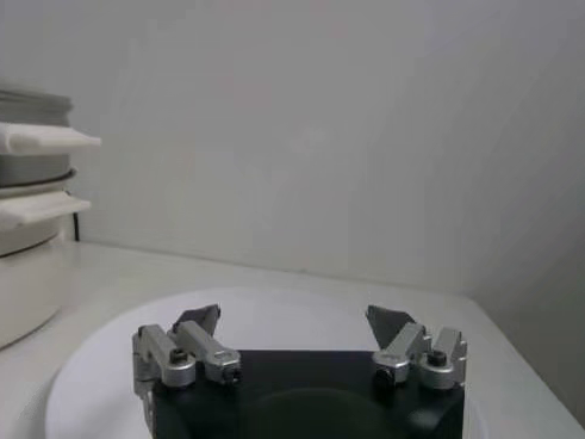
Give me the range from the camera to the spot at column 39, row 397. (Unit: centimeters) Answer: It's 29.2 cm away.
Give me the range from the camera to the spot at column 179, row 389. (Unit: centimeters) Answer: It's 13.8 cm away.
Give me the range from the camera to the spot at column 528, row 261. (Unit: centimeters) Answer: It's 58.7 cm away.
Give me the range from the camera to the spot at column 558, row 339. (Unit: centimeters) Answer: It's 60.9 cm away.
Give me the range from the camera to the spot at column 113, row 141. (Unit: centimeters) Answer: It's 61.0 cm away.
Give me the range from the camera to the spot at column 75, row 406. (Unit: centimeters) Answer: It's 26.1 cm away.
